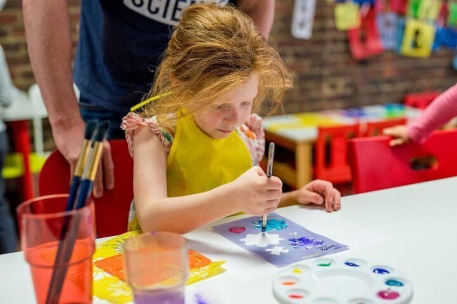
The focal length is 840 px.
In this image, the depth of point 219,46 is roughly 1.37 meters.
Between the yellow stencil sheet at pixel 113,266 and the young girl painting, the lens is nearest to the yellow stencil sheet.
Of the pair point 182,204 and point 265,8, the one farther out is point 265,8.
